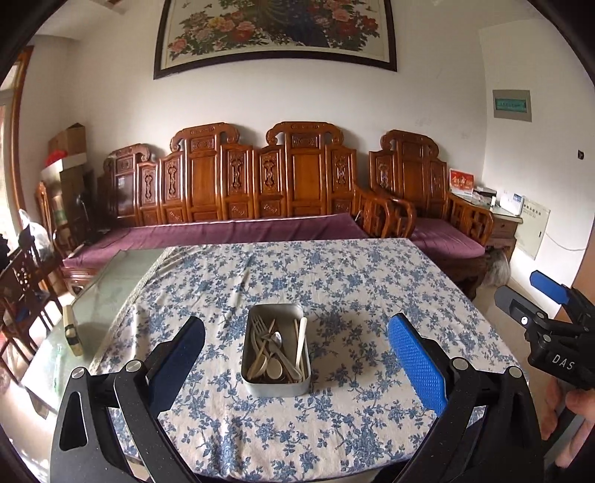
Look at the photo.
Q1. Give the depth of the point at 140,205 relative to the camera. Reply in plain English.
A1. The depth of the point at 140,205 is 1.42 m.

Q2. Could you check if the point at 196,263 is closer to the camera than 0.4 m?
A2. No.

Q3. How far are the point at 305,193 and the point at 194,392 from each other? Reply in plain English.
A3. The 3D distance between the point at 305,193 and the point at 194,392 comes to 1.35 m.

Q4. Find the depth of the point at 352,109. Reply in plain English.
A4. The camera depth at the point at 352,109 is 1.35 m.

Q5. Order the point at 456,151 and the point at 194,392 by distance to the camera: which is closest? Reply in plain English.
A5. Of the point at 194,392 and the point at 456,151, the one nearer the lens is the point at 194,392.

Q6. So how far away from us is the point at 257,207 in this picture? Reply in plain English.
A6. In this image, the depth of the point at 257,207 is roughly 1.49 m.

Q7. What's the depth to the point at 305,193? Reply in plain English.
A7. The distance between the lens and the point at 305,193 is 1.49 m.

Q8. The point at 352,109 is how far from the point at 456,151? Reply in plain English.
A8. In the real scene, the point at 456,151 and the point at 352,109 are separated by 0.99 m, point to point.

